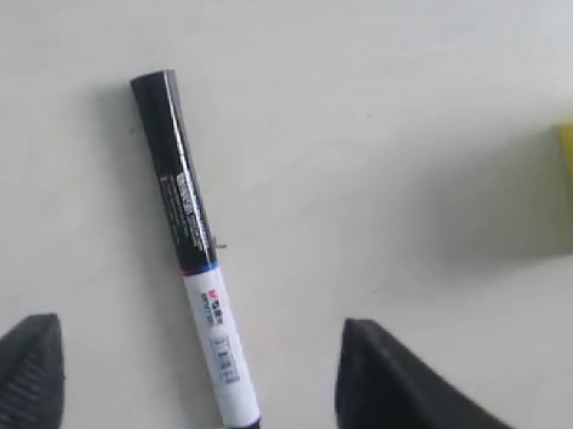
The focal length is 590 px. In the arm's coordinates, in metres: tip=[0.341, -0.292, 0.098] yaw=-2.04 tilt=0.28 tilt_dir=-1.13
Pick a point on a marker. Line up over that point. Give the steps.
Marker: pixel (156, 92)
Going straight down, the gripper lands at: (154, 241)
Gap right in the image: about 0.001 m
Gap up in the image: about 0.057 m
Image right, in the arm's axes = (cos(yaw), sin(yaw)) = (cos(-2.04), sin(-2.04)) = (-0.452, -0.892)
Image up, in the arm's axes = (-sin(yaw), cos(yaw)) = (0.892, -0.452)
Move = gap right * image right + gap up * image up = 0.001 * (-0.452, -0.892) + 0.057 * (0.892, -0.452) = (0.050, -0.027) m
Target = tip + move = (0.341, -0.292) + (0.050, -0.027) = (0.391, -0.319) m
Length of the move = sqrt(0.050^2 + (-0.027)^2) = 0.057 m
Already lined up (within 0.02 m)? 0.057 >= 0.02, so no
